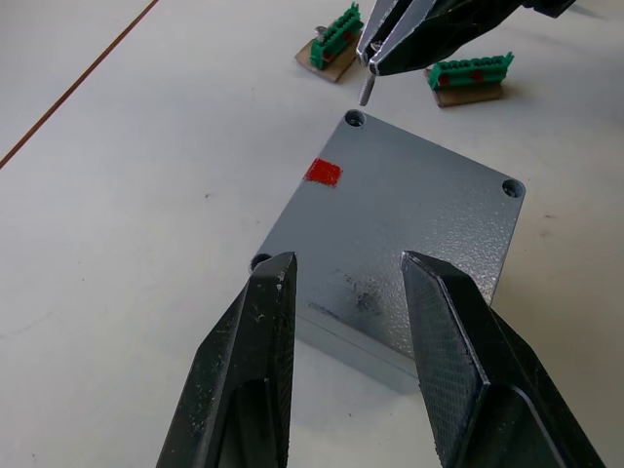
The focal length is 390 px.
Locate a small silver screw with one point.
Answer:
[365, 89]

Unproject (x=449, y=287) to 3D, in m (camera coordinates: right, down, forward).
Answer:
(0.026, 0.010, 0.073)

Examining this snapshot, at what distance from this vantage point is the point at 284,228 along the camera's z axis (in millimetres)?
124

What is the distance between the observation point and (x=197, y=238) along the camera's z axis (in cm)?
18.0

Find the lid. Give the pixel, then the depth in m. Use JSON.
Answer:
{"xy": [399, 206], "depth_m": 0.130}

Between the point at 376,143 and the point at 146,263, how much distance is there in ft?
0.373

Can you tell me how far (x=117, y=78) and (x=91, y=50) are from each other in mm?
31

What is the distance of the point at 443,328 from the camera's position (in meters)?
0.071

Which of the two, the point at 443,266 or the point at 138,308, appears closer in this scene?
the point at 443,266

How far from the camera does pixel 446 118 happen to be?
0.737ft

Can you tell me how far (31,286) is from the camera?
6.48 inches

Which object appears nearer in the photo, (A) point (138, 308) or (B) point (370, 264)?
(B) point (370, 264)

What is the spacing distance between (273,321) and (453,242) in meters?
0.080

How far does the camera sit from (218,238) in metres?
0.181

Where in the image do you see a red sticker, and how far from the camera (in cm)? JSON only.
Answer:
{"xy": [323, 174], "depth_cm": 13.4}

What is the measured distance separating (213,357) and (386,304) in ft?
0.206

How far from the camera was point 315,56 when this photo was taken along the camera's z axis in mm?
225

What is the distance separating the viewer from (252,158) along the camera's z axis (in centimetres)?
20.2

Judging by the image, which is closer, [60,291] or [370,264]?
[370,264]

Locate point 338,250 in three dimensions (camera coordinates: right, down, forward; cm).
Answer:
(0.8, 0.5, 12.1)
